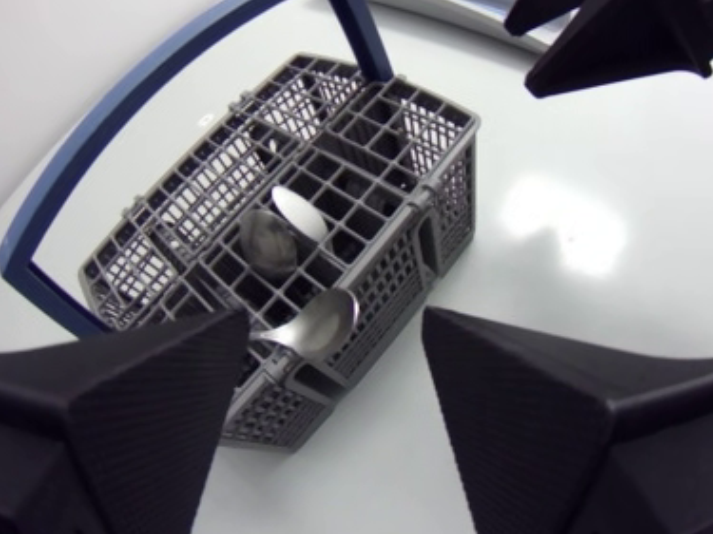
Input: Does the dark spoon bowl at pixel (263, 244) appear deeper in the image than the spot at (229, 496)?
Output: no
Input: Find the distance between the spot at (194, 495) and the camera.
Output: Roughly 8.3cm.
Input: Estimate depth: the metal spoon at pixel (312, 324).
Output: That's 17.9cm.
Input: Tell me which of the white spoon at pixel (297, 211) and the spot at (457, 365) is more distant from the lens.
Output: The white spoon at pixel (297, 211) is the more distant one.
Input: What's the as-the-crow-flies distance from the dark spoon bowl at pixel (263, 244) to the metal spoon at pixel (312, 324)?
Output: Roughly 4.1cm in a straight line.
